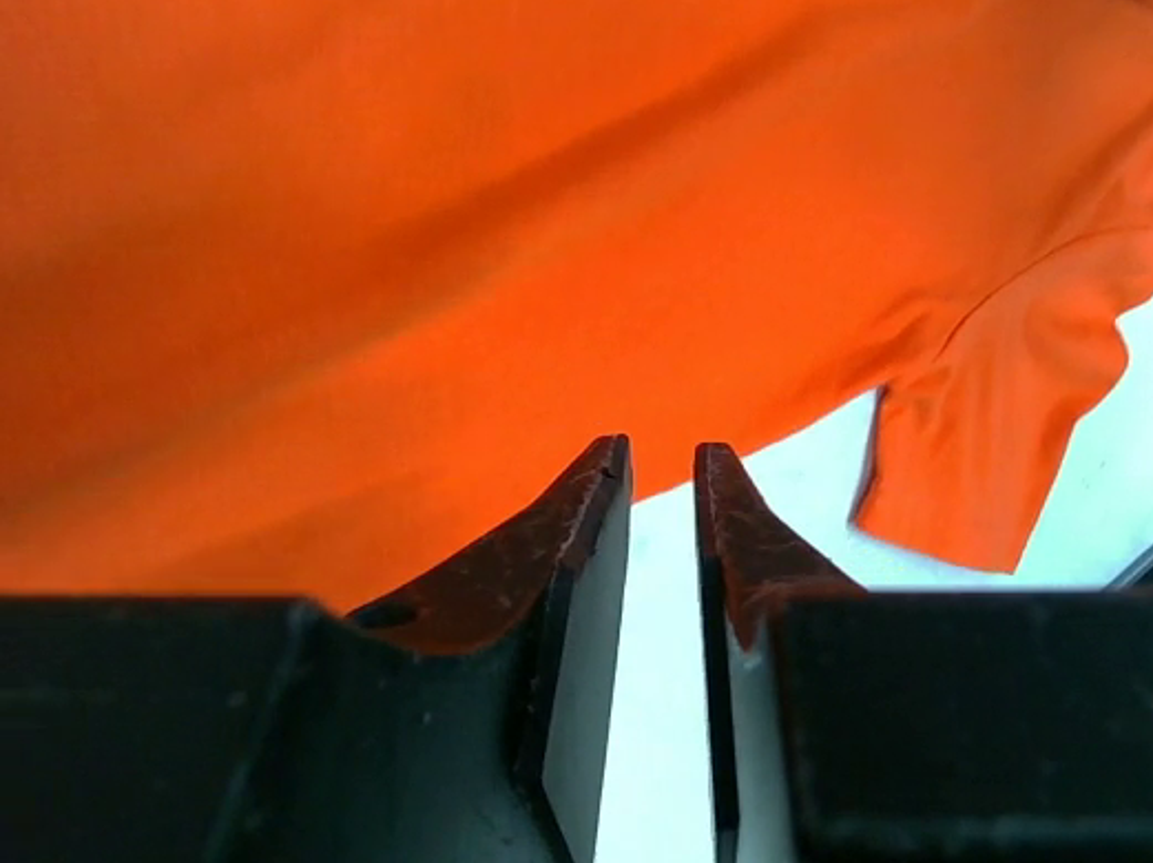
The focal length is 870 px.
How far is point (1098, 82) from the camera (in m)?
0.334
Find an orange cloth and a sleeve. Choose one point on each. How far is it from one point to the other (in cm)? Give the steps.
Orange cloth: pixel (439, 153), depth ≈ 17.2 cm
Sleeve: pixel (970, 430), depth ≈ 34.9 cm
Offset across the image ≈ 17.6 cm
Depth offset = 34.9 − 17.2 = 17.7 cm
Straight-line distance = √(offset across the image² + depth offset²) = √(17.6² + 17.7²) = 25.0 cm
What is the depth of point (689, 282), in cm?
22.7
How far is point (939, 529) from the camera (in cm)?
35.4
